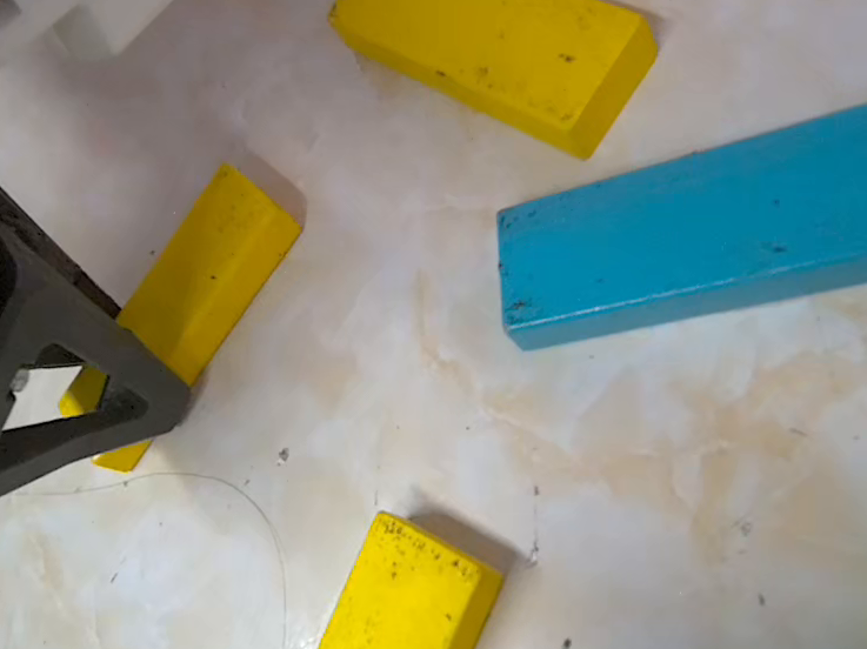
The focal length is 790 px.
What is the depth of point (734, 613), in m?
0.16
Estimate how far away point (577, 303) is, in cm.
17.3
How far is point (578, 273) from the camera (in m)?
0.17
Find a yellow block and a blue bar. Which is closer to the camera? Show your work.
Yellow block: pixel (418, 591), depth ≈ 17.7 cm
Blue bar: pixel (848, 200), depth ≈ 15.0 cm
Depths: 15.0 < 17.7
Closer to the camera: blue bar
